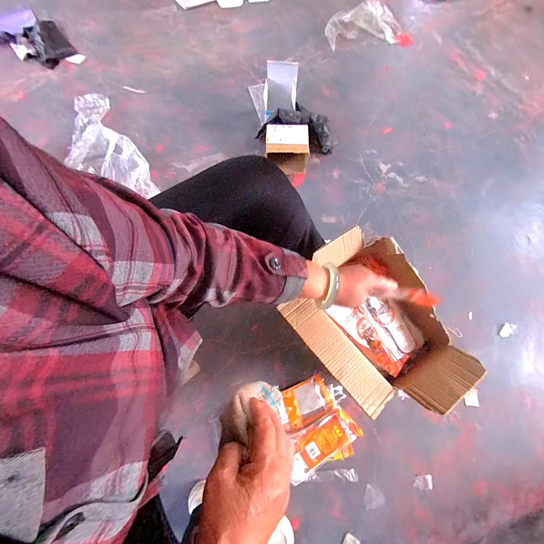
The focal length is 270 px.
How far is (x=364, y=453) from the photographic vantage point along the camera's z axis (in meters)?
0.666

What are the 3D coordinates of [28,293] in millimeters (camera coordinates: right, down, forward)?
(-135, 12, 150)

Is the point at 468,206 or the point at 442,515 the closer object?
the point at 442,515

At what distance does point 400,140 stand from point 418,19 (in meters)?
0.636

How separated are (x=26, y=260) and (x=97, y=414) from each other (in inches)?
4.69

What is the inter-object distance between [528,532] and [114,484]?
0.879 metres

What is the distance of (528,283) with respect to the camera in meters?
0.809

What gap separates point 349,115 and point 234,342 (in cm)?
84.7

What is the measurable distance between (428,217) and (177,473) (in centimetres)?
97.4

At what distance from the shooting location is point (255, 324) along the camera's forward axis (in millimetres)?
759

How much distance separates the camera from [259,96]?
98.7cm

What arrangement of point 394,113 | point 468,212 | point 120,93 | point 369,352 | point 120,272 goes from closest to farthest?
point 120,272 < point 369,352 < point 468,212 < point 394,113 < point 120,93

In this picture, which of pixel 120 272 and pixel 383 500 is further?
pixel 383 500

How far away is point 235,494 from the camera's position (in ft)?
0.723

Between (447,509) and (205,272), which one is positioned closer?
(205,272)

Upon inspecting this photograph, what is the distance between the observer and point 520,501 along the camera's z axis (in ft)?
2.085

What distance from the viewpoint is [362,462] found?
2.162 ft

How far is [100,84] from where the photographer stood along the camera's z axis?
1.090 m

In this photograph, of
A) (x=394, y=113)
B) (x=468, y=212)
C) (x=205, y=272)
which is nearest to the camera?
(x=205, y=272)

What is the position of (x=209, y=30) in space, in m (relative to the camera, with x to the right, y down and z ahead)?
(-0.253, -0.974, 1.089)

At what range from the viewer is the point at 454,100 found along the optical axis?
0.949m

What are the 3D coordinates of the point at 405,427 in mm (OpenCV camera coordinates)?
(334, 388, 676)

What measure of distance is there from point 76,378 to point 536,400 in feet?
3.356
